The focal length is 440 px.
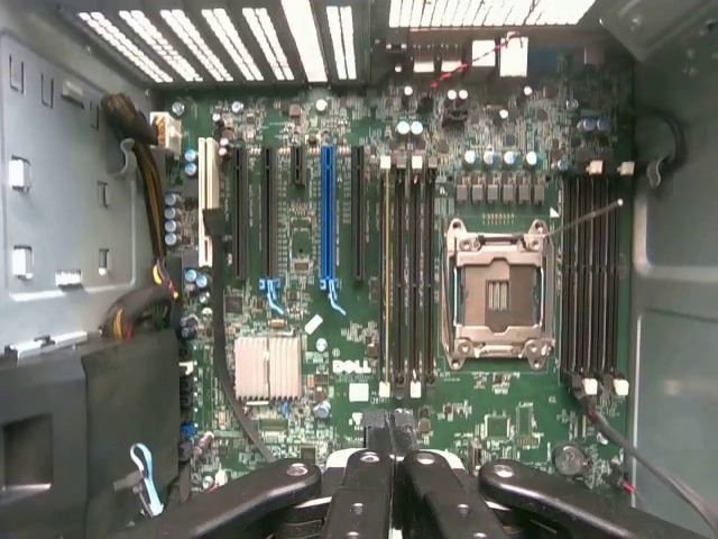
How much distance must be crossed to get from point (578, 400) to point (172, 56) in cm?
33.0

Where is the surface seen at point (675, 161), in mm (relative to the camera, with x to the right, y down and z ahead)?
(190, -68, 261)

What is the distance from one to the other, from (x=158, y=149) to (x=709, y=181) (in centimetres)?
33.3

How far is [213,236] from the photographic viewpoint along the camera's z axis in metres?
0.288

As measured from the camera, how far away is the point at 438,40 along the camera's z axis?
27.6 centimetres

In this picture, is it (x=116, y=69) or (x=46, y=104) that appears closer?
(x=46, y=104)

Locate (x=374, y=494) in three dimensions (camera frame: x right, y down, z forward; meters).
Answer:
(0.003, 0.044, 0.089)

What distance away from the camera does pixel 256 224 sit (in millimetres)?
307

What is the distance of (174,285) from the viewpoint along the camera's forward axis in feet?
0.963

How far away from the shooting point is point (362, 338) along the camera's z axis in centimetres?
30.7

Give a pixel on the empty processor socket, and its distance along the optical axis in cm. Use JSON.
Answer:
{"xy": [496, 294], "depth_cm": 30.1}

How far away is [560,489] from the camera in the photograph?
90 millimetres

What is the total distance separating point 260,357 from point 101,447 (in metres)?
0.110

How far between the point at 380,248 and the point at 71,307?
18.3 cm

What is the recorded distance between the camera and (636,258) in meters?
0.298

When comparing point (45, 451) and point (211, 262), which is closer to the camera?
point (45, 451)

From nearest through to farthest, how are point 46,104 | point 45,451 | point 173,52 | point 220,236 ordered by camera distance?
1. point 45,451
2. point 46,104
3. point 173,52
4. point 220,236

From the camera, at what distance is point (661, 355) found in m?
0.272
